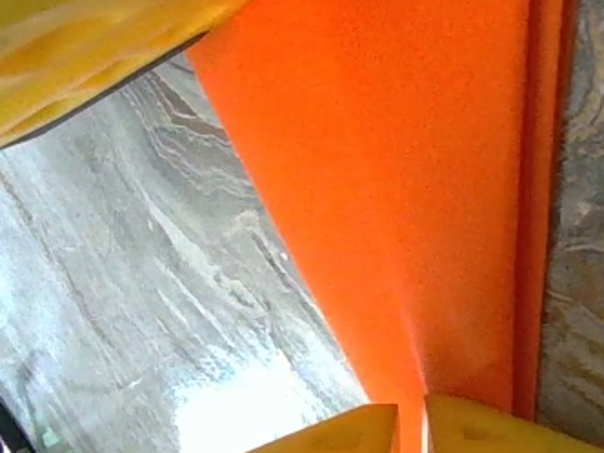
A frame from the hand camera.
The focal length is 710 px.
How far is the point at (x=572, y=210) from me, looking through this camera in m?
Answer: 0.069 meters
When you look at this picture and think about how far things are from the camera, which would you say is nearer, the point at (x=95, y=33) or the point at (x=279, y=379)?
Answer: the point at (x=95, y=33)
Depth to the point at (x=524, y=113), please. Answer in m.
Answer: 0.068 meters
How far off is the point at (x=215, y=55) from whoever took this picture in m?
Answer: 0.107 meters
